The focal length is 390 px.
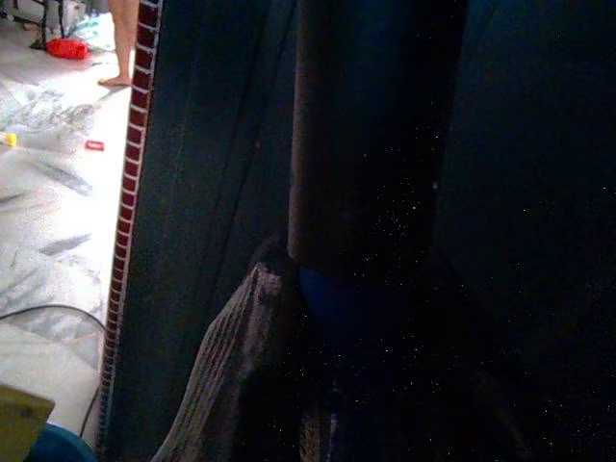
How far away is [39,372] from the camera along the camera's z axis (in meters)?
0.798

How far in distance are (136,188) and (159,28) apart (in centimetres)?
16.3

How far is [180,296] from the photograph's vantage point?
473 millimetres

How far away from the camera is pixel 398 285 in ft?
0.204

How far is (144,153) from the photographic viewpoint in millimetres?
393

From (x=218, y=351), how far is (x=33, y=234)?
1239mm

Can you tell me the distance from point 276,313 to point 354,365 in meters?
0.017

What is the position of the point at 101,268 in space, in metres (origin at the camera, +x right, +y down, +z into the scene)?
(-0.556, 0.112, 1.042)

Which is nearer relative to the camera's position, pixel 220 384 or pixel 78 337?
pixel 220 384

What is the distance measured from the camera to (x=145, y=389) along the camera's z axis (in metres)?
0.592

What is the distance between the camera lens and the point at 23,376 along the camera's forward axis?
78.3cm

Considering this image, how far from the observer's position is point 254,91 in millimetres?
339

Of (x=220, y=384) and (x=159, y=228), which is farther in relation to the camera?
(x=159, y=228)

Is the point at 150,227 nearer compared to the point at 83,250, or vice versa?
the point at 150,227

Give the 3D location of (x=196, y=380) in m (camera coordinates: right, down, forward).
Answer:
(-0.017, 0.024, 0.061)

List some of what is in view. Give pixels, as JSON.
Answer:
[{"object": "dark pole", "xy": [346, 144]}]

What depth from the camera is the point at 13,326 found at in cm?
85.0

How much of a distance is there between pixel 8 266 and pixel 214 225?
0.847 metres
